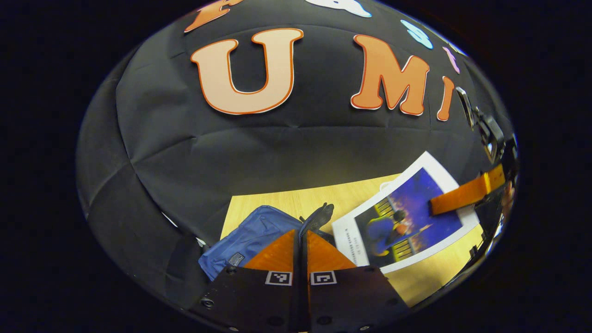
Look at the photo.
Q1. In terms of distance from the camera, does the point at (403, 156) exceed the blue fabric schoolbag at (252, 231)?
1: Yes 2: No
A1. 1

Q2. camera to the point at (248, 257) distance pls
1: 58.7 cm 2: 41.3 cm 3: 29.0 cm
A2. 3

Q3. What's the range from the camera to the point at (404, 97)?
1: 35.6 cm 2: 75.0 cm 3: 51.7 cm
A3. 1

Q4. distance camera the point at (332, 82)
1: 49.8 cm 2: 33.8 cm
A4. 2

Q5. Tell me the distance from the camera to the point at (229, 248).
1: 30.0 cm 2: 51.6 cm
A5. 1

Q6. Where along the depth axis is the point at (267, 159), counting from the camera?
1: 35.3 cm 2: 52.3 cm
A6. 2

